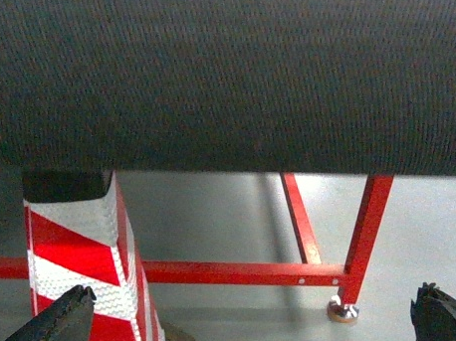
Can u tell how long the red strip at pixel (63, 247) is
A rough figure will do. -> approximately 0.12 m
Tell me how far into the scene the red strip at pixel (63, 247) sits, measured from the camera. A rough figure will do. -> approximately 0.53 m
